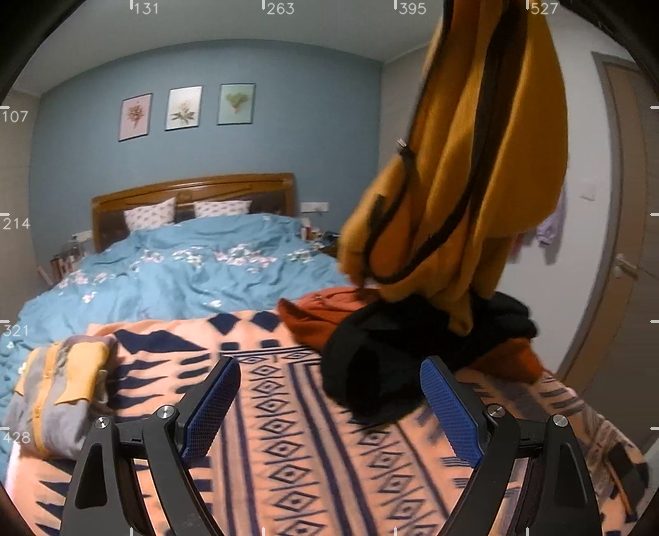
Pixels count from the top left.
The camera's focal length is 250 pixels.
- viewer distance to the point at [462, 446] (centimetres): 6.6
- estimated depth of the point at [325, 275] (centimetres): 104.9
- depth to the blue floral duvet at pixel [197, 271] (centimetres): 94.2
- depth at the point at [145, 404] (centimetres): 24.7
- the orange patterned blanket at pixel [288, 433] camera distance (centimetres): 25.5
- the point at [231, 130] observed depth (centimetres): 170.1
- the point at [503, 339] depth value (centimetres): 37.1
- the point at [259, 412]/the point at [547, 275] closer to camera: point at [259, 412]
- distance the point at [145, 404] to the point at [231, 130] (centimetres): 213.9
